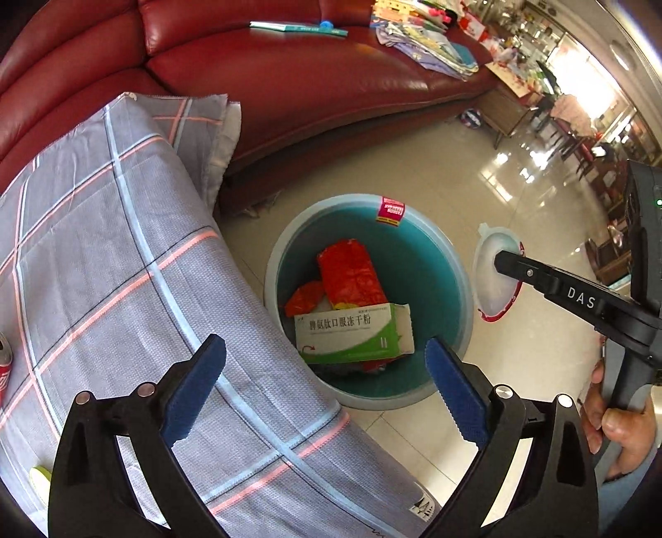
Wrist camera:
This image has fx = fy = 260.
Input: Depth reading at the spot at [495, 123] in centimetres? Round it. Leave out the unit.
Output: 124
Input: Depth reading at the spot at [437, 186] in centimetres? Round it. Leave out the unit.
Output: 97
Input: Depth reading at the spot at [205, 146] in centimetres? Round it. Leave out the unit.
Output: 33
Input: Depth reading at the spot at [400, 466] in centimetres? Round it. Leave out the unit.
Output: 14
